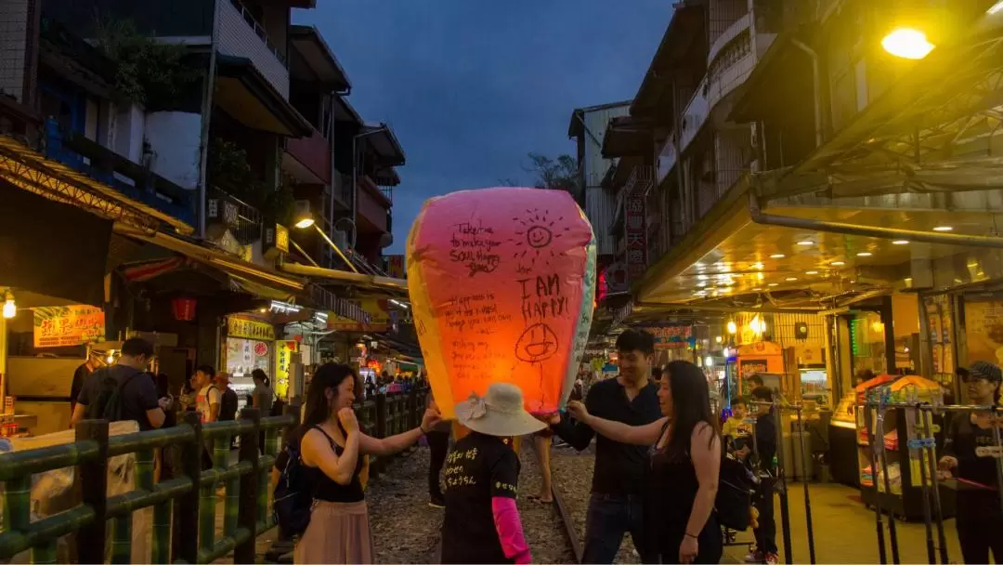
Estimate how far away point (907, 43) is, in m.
4.758
